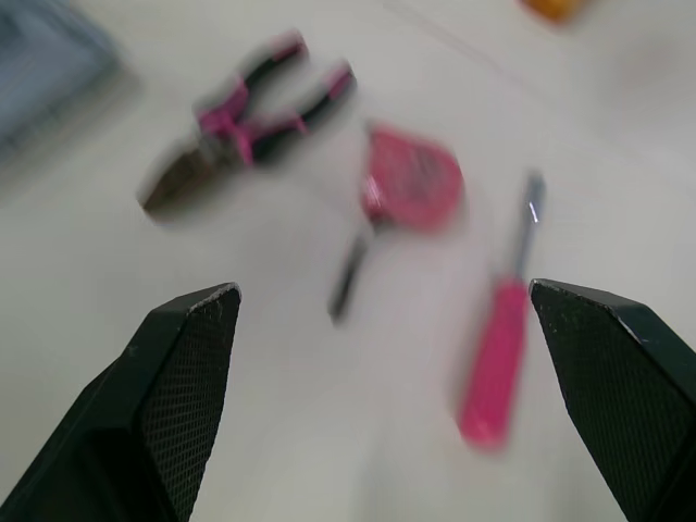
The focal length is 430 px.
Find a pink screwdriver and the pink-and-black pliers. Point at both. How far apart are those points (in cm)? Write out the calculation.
Pink screwdriver: at (486, 407), depth ≈ 17.9 cm
Pink-and-black pliers: at (233, 138), depth ≈ 22.2 cm
Gap across the image ≈ 17.4 cm
Depth gap = 22.2 - 17.9 = 4.3 cm
Straight-line distance = √(gap across the image² + depth gap²) = √(17.4² + 4.3²) = 17.9 cm
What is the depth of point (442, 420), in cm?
19.0
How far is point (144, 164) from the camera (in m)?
0.22
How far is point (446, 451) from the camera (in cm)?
18.2
